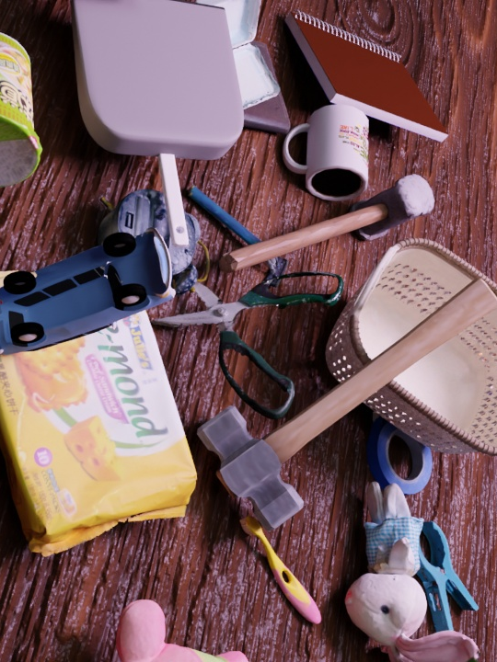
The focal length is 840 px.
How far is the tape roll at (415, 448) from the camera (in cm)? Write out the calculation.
Edge pixels: (367, 440), (429, 479)
Physical size parallel to the image plane ~ 8.6 cm
Size in pixels = sqrt((429 - 367)**2 + (479 - 440)**2) = 73 px
Distance from the camera = focal length * physical size / size in pixels = 840 * 8.6 / 73 = 99.0 cm
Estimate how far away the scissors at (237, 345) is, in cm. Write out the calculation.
Edge pixels: (153, 320), (294, 385)
Physical size parallel to the image plane ~ 15.0 cm
Size in pixels = sqrt((294 - 153)**2 + (385 - 320)**2) = 155 px
Distance from the camera = focal length * physical size / size in pixels = 840 * 15.0 / 155 = 81.3 cm
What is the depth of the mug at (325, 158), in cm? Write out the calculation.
Edge pixels: (331, 104), (331, 201)
Physical size parallel to the image plane ~ 11.8 cm
Size in pixels = 201 - 104 = 97 px
Distance from the camera = focal length * physical size / size in pixels = 840 * 11.8 / 97 = 102.2 cm
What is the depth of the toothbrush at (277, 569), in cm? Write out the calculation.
Edge pixels: (242, 518), (317, 623)
Physical size parallel to the image plane ~ 12.8 cm
Size in pixels = sqrt((317 - 242)**2 + (623 - 518)**2) = 129 px
Distance from the camera = focal length * physical size / size in pixels = 840 * 12.8 / 129 = 83.3 cm
